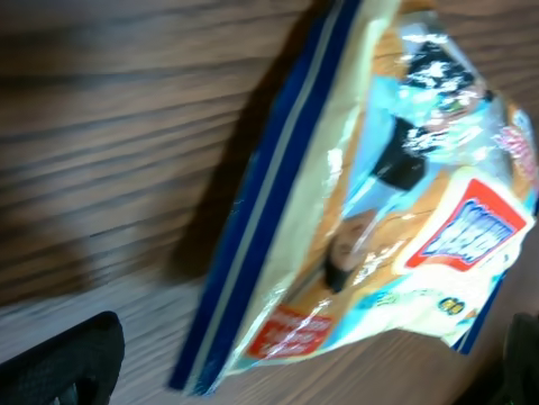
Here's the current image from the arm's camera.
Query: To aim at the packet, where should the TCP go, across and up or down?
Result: Right 2.5 cm, up 1.5 cm.
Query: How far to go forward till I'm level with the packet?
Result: About 3.3 cm.
